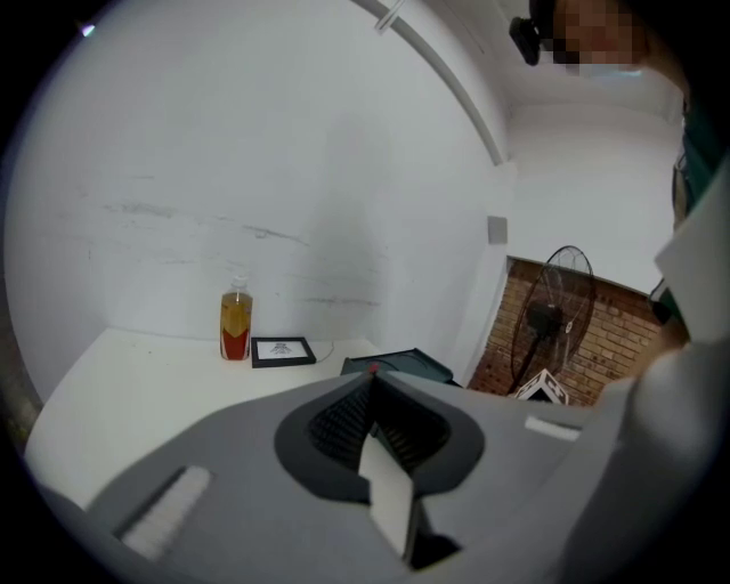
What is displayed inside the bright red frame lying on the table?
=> The frame is black, not red; it holds a white sheet with a dark print.
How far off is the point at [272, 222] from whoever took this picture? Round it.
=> About 36 cm
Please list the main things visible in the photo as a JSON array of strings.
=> ["bottle", "picture frame", "table", "tray-like object", "fan", "brick wall", "gripper", "person"]
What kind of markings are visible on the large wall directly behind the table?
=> Dark, mostly horizontal scuff marks.
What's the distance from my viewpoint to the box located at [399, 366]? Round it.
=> About 39 cm
